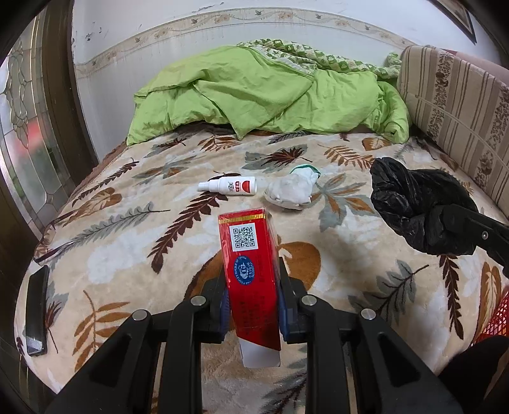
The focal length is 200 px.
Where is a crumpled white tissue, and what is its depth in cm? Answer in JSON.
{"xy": [291, 191], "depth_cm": 25.8}
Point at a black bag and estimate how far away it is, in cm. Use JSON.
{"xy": [414, 207], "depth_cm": 11.3}
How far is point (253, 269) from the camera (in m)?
0.089
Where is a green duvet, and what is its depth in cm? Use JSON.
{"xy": [264, 92], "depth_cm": 51.4}
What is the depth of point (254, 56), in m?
0.528
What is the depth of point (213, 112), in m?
0.510
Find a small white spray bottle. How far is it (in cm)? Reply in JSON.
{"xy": [229, 185], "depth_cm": 31.1}
